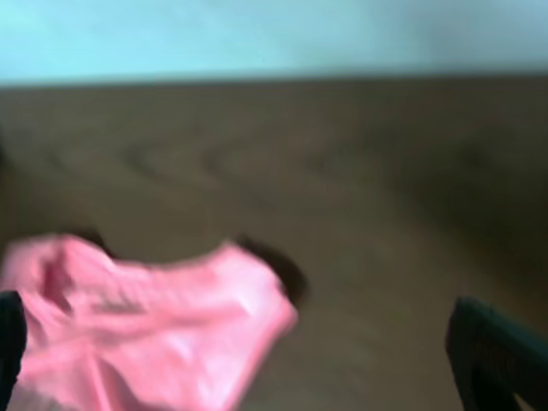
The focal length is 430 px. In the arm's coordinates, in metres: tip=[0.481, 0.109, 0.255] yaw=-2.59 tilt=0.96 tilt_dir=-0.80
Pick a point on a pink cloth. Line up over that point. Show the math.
Pink cloth: at (153, 336)
Going straight down, the gripper lands at: (340, 384)
Offset right in the picture: about -0.149 m
Offset up in the picture: about 0.035 m
Picture right, in the arm's axes = (cos(yaw), sin(yaw)) = (cos(-2.59), sin(-2.59)) = (-0.852, -0.524)
Picture up, in the arm's axes = (-sin(yaw), cos(yaw)) = (0.524, -0.852)
Move = offset right * picture right + offset up * picture up = -0.149 * (-0.852, -0.524) + 0.035 * (0.524, -0.852) = (0.145, 0.048) m
Target = tip + move = (0.481, 0.109) + (0.145, 0.048) = (0.626, 0.157) m
Distance to move = sqrt(0.145^2 + 0.048^2) = 0.153 m
Lined up already (within 0.02 m)? 0.153 >= 0.02, so no
